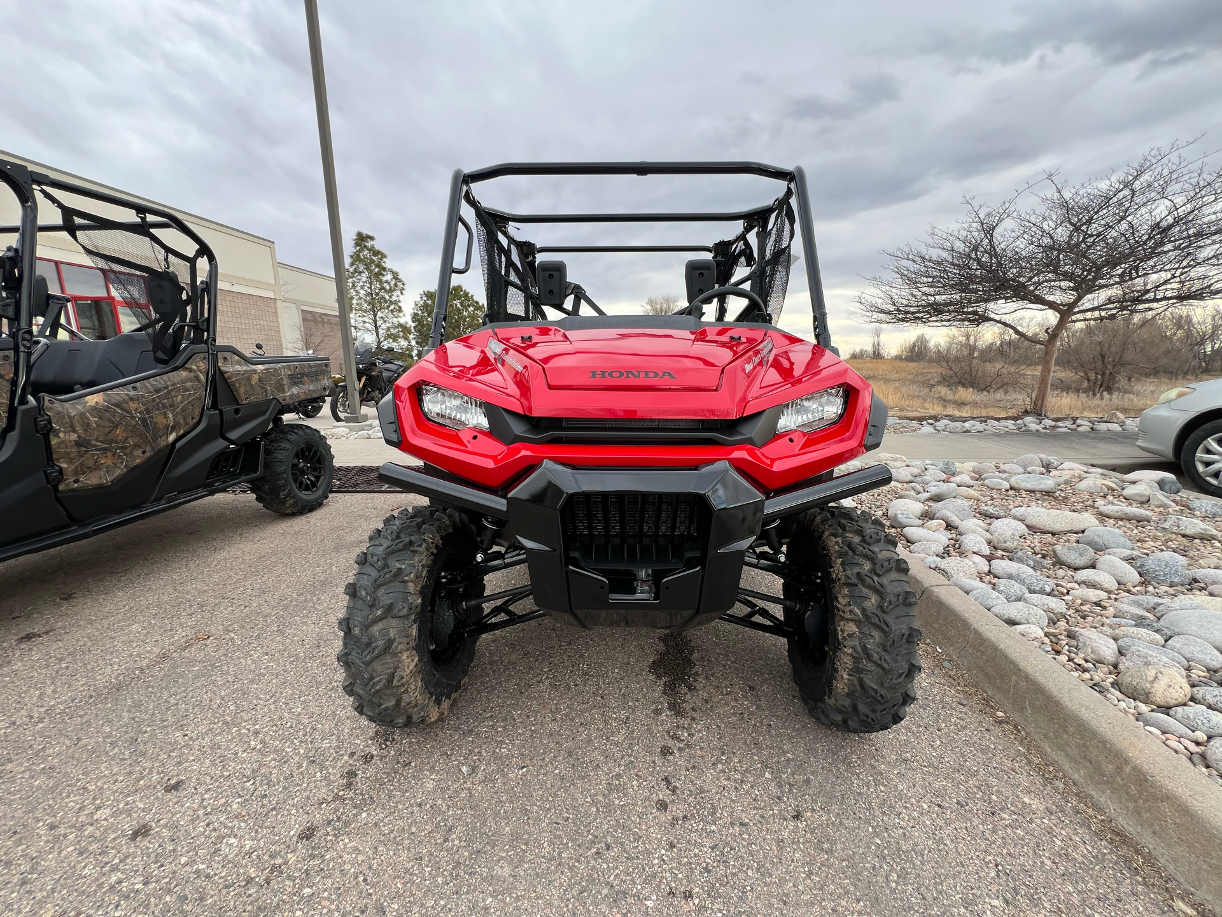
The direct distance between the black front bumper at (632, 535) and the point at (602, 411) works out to 0.34 m.
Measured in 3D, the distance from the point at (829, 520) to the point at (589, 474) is 0.73 m.
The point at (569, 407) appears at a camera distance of 1.48 m.
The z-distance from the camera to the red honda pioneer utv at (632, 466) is 1.49 m.
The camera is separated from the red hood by 1.51 m.
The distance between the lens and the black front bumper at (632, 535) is 1.59 m.
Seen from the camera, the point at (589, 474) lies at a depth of 1.46 m.
